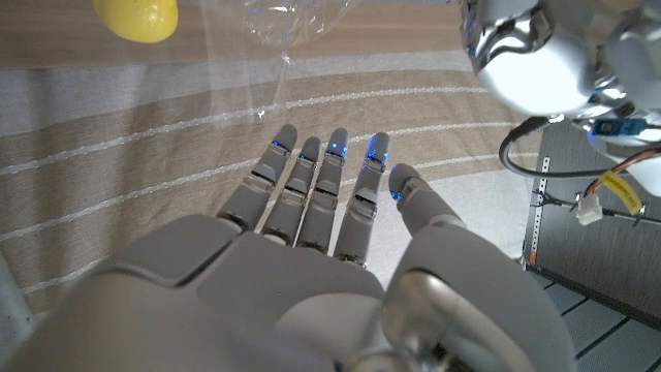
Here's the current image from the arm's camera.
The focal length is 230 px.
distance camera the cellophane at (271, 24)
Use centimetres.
roughly 38.0 cm
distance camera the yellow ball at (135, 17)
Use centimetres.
roughly 21.9 cm
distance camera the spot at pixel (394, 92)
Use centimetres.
roughly 64.5 cm
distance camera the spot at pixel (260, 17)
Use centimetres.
roughly 35.2 cm
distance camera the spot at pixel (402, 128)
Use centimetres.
roughly 67.7 cm
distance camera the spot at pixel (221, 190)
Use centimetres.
roughly 54.0 cm
